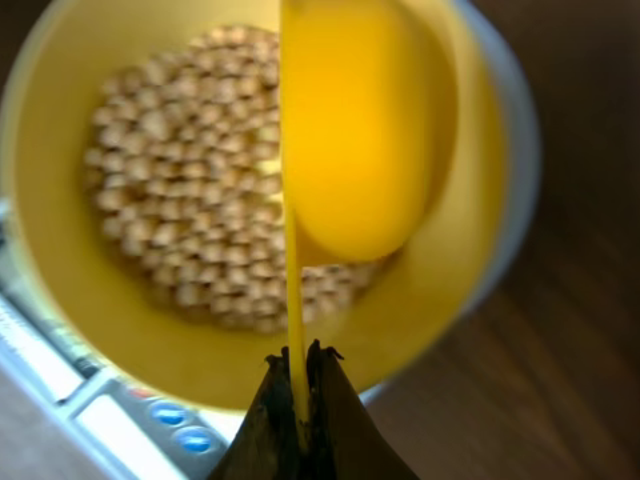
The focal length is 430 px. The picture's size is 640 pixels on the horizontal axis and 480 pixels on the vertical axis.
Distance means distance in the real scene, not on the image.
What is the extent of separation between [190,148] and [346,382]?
0.338 ft

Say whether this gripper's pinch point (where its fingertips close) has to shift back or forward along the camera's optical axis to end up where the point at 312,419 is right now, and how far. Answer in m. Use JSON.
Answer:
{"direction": "back", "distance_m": 0.025}

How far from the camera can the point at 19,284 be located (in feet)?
0.519

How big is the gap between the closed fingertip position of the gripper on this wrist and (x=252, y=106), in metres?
0.100

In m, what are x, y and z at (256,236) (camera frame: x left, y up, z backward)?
(0.023, 0.001, -0.152)

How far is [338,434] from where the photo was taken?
0.062 metres

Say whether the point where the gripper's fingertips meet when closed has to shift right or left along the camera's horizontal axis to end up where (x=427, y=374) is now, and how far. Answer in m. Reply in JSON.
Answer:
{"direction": "right", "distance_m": 0.053}

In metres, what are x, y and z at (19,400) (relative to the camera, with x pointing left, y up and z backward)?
(0.129, -0.069, -0.176)

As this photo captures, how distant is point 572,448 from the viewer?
0.198 metres

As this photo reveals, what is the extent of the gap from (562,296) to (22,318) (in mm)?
225

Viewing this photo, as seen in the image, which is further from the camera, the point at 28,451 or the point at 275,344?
the point at 28,451

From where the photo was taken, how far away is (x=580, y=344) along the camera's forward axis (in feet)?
0.648

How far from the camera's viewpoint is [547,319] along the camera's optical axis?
19.6cm

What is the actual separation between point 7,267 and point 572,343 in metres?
0.237

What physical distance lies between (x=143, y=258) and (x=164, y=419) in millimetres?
66

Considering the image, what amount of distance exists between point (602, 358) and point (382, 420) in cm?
10.2

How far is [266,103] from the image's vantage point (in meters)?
0.151

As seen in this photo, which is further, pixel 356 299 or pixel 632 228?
pixel 632 228

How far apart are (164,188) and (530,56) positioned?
165 millimetres

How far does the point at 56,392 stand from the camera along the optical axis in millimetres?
163

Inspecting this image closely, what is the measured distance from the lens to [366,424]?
0.065 metres

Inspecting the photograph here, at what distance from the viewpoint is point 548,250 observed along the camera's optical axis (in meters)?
0.195

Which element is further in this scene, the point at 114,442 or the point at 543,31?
the point at 543,31

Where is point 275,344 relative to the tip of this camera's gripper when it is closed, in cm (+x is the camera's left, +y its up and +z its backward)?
(0.8, 0.0, -4.8)

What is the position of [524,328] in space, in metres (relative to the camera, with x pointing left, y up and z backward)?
(-0.089, -0.039, -0.195)

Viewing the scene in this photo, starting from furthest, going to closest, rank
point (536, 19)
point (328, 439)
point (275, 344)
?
point (536, 19)
point (275, 344)
point (328, 439)

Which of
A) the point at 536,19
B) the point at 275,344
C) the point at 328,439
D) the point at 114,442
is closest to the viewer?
the point at 328,439
